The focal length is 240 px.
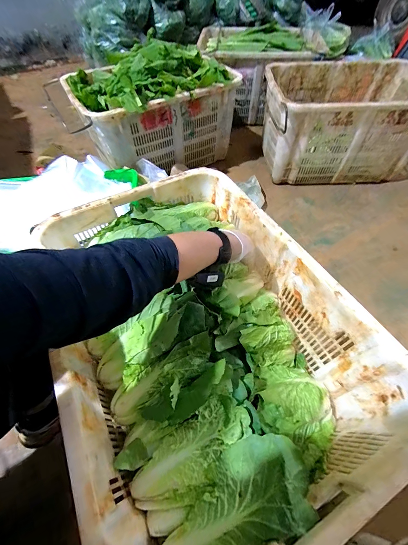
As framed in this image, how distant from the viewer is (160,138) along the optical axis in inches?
40.24

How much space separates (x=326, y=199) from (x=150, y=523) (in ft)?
3.962

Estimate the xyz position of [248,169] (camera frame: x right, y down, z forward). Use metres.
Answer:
(0.234, -0.538, 1.265)

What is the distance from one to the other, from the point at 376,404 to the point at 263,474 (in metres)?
0.243

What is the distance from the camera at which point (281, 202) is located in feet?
3.660

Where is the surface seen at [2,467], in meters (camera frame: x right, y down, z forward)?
(-0.482, 0.466, 0.580)

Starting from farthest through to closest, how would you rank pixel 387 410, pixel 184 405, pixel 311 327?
pixel 311 327, pixel 387 410, pixel 184 405

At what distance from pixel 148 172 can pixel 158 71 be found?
1.224ft

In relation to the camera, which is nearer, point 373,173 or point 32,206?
point 32,206

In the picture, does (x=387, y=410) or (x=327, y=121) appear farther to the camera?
(x=327, y=121)

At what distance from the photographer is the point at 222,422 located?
37.9 centimetres

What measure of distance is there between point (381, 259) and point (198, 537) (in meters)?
0.972

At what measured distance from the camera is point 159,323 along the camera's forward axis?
16.89 inches

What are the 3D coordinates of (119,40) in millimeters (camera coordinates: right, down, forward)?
(-626, -1722, 1805)

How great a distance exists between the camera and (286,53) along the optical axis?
1.284 metres

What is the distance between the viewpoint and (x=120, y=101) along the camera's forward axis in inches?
33.76

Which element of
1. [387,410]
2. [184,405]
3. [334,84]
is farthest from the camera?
[334,84]

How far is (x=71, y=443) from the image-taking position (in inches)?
12.04

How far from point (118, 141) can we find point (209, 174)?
547mm

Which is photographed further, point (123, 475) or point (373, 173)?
point (373, 173)

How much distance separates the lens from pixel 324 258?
2.994ft

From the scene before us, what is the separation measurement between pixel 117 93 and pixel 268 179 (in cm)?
75.0

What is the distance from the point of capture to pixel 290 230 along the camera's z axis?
1.010 metres
